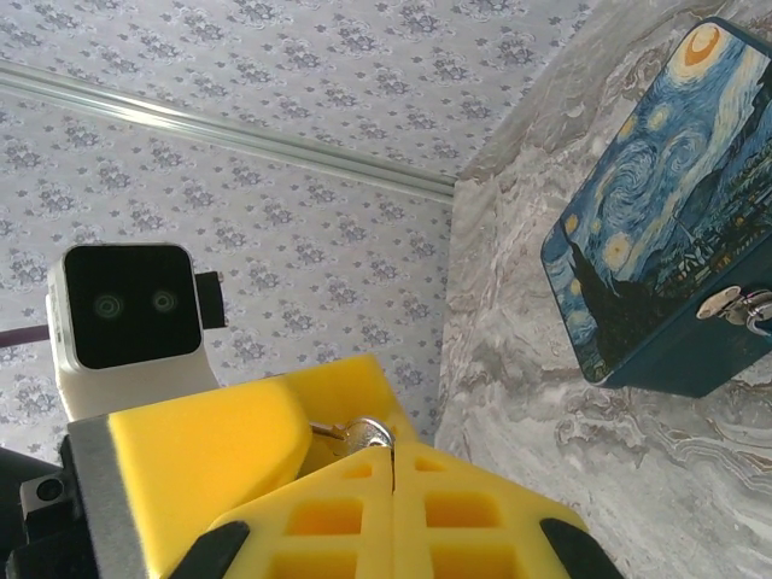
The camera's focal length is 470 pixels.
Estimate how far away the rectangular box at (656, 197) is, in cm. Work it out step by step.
Real size: about 18.2 cm
Opposite edges: (656, 75), (656, 390)
Apparent size = 390 - 75 = 315 px
Distance = focal length * real size / apparent size = 470 * 18.2 / 315 = 27.2 cm
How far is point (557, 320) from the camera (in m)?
0.45
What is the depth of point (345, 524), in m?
0.07
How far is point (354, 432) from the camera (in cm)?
11.5
